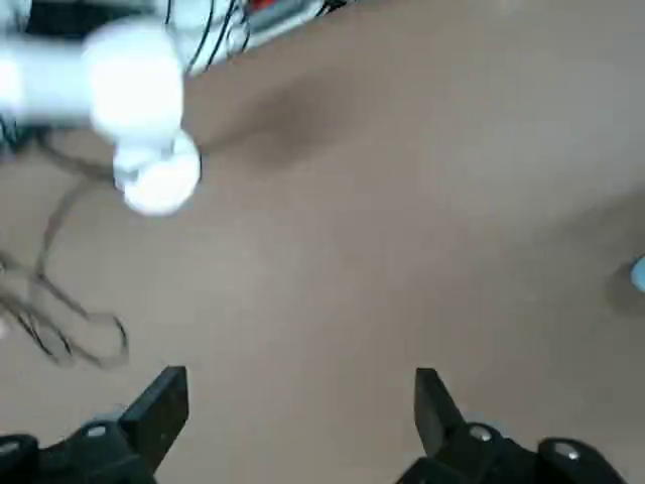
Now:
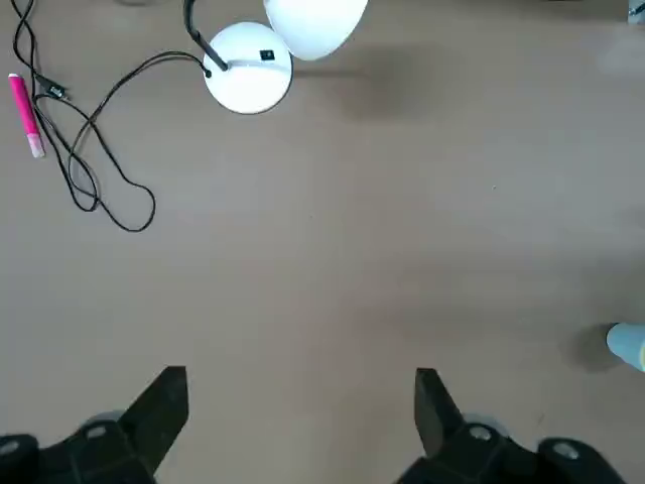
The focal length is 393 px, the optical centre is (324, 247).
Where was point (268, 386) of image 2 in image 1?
[293, 461]
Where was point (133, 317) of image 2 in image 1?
hidden
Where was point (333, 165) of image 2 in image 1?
[272, 218]
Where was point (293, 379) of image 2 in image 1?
[316, 445]
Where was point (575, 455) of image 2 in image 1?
on the gripper
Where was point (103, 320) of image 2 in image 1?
hidden
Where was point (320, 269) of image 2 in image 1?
[300, 324]
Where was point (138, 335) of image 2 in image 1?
hidden
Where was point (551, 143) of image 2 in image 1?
[480, 109]
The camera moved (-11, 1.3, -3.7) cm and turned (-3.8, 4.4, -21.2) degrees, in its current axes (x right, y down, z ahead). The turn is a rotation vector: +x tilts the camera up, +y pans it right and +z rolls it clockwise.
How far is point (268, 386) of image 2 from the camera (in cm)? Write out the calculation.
In image 1: (293, 461)
Lens distortion: small
Without the rotation = (293, 461) rotated by (3.8, -4.4, 21.2) degrees = (195, 402)
Disparity in x = 195 - 268 = -73 px
Pixels from centre = 195 - 324 = -129 px
Depth = (focal length · move right - pixels from centre · move ahead) / disparity = (393 · (-11) - (-129) · (-3.7)) / (-73) = (-4323 - 477.3) / (-73) = -4800.3 / (-73) = 65.8 cm
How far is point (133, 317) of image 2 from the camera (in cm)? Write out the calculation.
In image 1: hidden, so can't triangulate
Depth ≈ 64.8 cm
